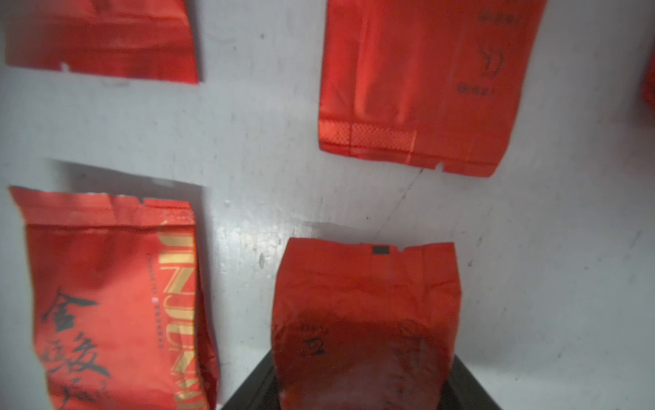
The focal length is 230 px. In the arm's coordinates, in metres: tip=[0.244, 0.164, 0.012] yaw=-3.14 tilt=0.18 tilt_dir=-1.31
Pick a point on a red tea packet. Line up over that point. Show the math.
Red tea packet: pixel (106, 302)
Where the gripper would land: (349, 338)
Error right in the picture ≈ -0.084 m
Error up in the picture ≈ 0.025 m
Picture right, in the arm's axes = (cos(yaw), sin(yaw)) = (cos(-3.14), sin(-3.14)) = (-1.000, -0.002)
Picture up, in the arm's axes = (-sin(yaw), cos(yaw)) = (0.002, -1.000)
Move = error right * picture right + error up * picture up = -0.084 * (-1.000, -0.002) + 0.025 * (0.002, -1.000) = (0.084, -0.025) m
Goal = tip + move = (0.244, 0.164) + (0.084, -0.025) = (0.328, 0.139) m
Length of the move = sqrt(0.084^2 + (-0.025)^2) = 0.088 m
Lined up to begin with (within 0.02 m)? 0.088 >= 0.02, so no
